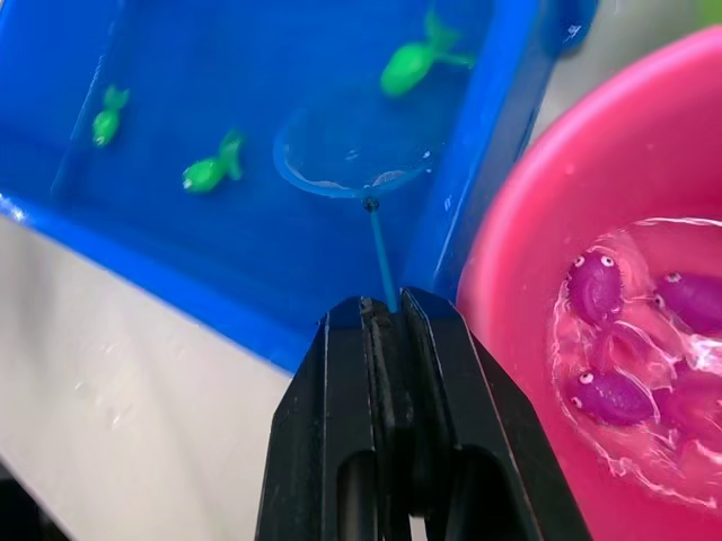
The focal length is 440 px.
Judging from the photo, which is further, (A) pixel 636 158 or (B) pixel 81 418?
(B) pixel 81 418

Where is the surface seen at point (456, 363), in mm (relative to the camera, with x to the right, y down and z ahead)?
(14, 14, 66)

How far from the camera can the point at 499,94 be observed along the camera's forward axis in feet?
0.35

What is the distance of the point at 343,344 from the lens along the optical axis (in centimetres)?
6.9

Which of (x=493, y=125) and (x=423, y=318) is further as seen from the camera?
(x=493, y=125)

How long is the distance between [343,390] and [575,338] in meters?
0.11

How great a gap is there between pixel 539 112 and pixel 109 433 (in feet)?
1.02

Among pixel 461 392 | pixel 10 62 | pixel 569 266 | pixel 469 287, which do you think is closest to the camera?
pixel 461 392

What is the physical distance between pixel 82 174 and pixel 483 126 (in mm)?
288

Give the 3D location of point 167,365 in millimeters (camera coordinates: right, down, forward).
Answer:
(-120, 61, 270)

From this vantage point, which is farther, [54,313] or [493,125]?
[54,313]

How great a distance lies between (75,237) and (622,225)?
20.0 cm

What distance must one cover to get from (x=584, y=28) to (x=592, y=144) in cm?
10.4

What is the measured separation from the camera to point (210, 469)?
0.799 ft

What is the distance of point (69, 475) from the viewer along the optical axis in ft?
0.96

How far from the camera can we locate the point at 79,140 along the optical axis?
0.29m

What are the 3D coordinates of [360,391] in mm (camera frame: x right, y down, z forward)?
(0, 17, 60)

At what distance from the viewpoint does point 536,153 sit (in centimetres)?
9.7

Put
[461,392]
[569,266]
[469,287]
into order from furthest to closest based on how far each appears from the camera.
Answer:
[569,266], [469,287], [461,392]

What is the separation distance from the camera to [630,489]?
125 millimetres

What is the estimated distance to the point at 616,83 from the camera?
0.323ft

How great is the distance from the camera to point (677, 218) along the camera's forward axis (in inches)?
5.42

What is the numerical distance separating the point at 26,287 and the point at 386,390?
0.40m
